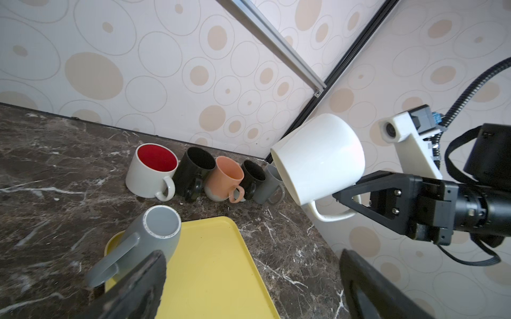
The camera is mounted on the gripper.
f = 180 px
Which side of the white mug at (318,156), left or right in the image, would need padding to protect it from a sideways knock against the black mug at (183,178)?
left
Suppose you list the objects from nearest to farthest relative to the camera. Is the black mug at (183,178) listed earlier than the white mug at (318,156)?
no
Sweeping your eyes left to right across the picture, which one do you see second, the white mug at (318,156) or the black mug at (183,178)?
the white mug
If a robot cleared objects in order of distance from the camera, farthest first, would the white mug at (318,156) be cleared before the black mug at (183,178)?
no
